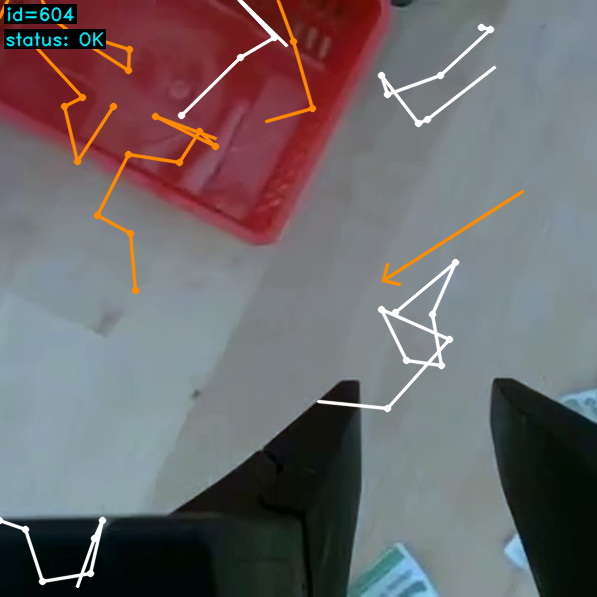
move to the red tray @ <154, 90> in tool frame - left 10.8 centimetres / up 6.4 centimetres / forward 16.0 centimetres
